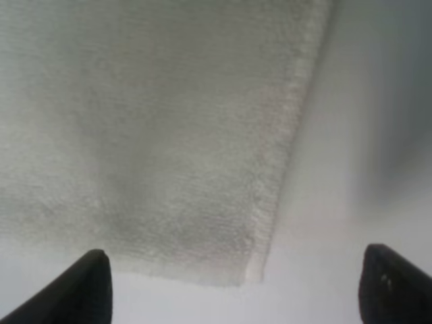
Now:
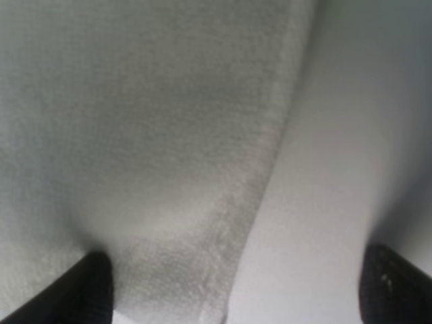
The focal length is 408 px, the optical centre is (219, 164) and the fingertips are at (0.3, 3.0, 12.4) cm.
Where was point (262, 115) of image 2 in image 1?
[287, 85]
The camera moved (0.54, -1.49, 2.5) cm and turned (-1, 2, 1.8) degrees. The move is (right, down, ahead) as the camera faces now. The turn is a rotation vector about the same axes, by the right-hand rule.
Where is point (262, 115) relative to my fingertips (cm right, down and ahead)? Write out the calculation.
Match in image 1: (287, 85)
Lens distortion: small
With the camera's turn undone = (287, 85) rotated by (1, -2, -1.8) degrees = (270, 76)
Shift in y = 76 - 115 = -39 px
Pixels from centre = 76 - 164 = -88 px
Depth = (focal length * move down - pixels from centre * move ahead) / shift = (408 * (-1.49) - (-88) * 2.5) / (-39) = (-607.92 - (-220)) / (-39) = -387.92 / (-39) = 9.9 cm
Right of the camera = (x - centre x) * depth / focal length = (262 - 219) * 9.9 / 408 = 1.0 cm
Down from the camera = (y - centre y) * depth / focal length = (115 - 164) * 9.9 / 408 = -1.2 cm
Offset = (right, down, depth) - fingertips = (1.0, -1.2, 9.9) - (0.3, 3.0, 12.4) = (0.7, -4.2, -2.5) cm
Between the fingers? no
